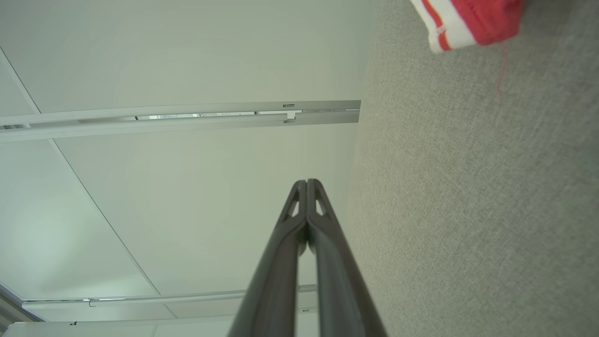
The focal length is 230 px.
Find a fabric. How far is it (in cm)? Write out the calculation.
Position in the image: (466, 22)
Endpoints: (426, 26), (518, 26)
Span in the image = 518 - 426 = 92 px
Actual span ~ 3.9 cm
Distance = focal length * actual span / span in the image = 230 * 3.9 / 92 = 9.8 cm
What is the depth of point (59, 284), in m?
1.009
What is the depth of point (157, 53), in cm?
53.8
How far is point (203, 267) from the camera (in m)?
0.951
